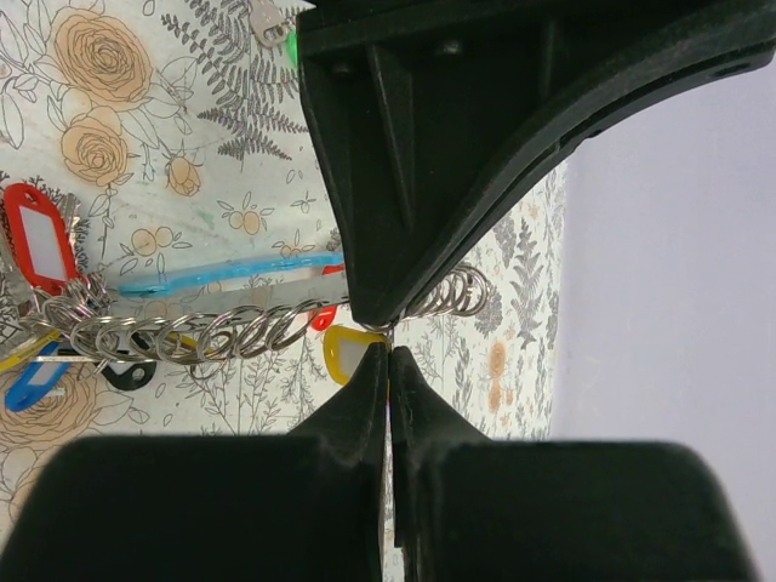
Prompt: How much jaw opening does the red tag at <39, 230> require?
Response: Probably around 19mm.

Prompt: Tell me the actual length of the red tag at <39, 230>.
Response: Roughly 43mm at its longest.

